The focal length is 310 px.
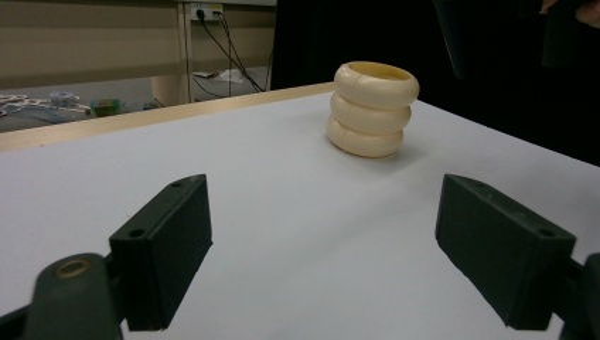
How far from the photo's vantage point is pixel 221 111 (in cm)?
46.4

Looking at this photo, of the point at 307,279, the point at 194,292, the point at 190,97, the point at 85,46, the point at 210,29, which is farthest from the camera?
the point at 190,97

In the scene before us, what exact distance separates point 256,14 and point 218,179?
179.5 centimetres

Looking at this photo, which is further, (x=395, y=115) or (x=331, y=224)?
(x=395, y=115)

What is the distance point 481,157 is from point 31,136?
23.69 inches

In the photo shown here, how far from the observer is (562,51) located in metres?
0.283

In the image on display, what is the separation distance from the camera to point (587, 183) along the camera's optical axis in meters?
0.420

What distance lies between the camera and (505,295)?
75mm

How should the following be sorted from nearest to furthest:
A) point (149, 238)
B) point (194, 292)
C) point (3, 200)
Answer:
point (149, 238) < point (194, 292) < point (3, 200)

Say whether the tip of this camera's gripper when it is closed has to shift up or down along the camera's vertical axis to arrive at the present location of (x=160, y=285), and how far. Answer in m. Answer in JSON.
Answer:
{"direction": "down", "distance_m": 0.018}

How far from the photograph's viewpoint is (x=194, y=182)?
90 mm

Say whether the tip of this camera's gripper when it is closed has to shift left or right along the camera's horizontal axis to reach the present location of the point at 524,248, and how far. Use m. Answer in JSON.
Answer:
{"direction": "right", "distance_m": 0.042}

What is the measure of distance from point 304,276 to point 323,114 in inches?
13.11

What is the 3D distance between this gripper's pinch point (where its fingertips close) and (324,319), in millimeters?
129

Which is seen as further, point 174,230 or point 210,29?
point 210,29

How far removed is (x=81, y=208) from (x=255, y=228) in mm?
148

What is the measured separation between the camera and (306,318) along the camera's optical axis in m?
0.203

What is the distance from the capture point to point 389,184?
0.354 meters

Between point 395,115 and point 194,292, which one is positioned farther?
point 395,115

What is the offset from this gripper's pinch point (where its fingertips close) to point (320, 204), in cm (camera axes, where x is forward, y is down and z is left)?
(19.3, 2.7, -1.1)

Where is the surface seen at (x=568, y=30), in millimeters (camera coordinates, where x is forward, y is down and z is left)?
(273, -125, -240)

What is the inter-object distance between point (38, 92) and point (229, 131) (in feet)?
7.509

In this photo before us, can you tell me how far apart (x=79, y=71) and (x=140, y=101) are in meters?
0.710

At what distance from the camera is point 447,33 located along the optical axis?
0.929 feet

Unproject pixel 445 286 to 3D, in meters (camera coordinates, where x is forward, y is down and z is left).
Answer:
(0.240, 0.091, -0.114)

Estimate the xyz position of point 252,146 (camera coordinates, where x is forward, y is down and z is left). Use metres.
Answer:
(0.386, -0.030, 0.060)

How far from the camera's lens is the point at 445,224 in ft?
0.338
